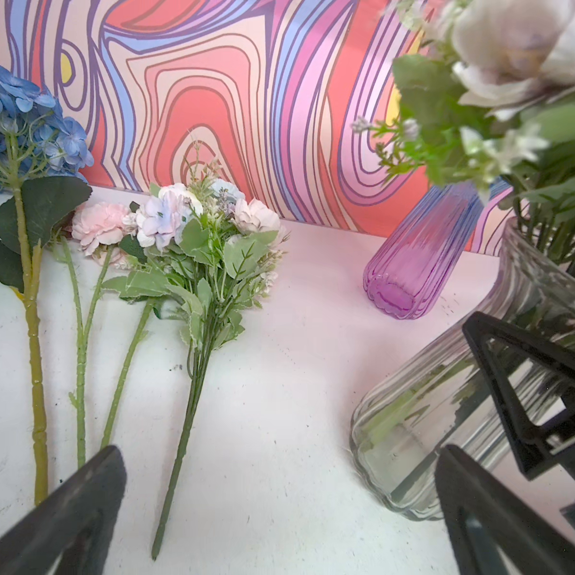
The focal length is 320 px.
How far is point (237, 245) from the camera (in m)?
0.308
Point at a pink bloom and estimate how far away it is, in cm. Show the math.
Location: (102, 222)
Edges: (93, 204), (112, 244)
Size in the image = sqrt((112 - 93)^2 + (244 - 204)^2) = 44 px
Actual size ≈ 4.6 cm
Distance = focal length * actual size / size in the image = 320 * 4.6 / 44 = 33.5 cm
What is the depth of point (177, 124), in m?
0.485
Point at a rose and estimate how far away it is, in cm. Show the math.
Location: (255, 218)
Edges: (233, 216), (274, 211)
Size in the image = sqrt((274 - 233)^2 + (216 - 211)^2) = 41 px
Actual size ≈ 4.1 cm
Distance = focal length * actual size / size in the image = 320 * 4.1 / 41 = 32.0 cm
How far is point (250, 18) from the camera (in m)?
0.428
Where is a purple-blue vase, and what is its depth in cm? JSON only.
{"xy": [408, 268], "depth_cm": 42.5}
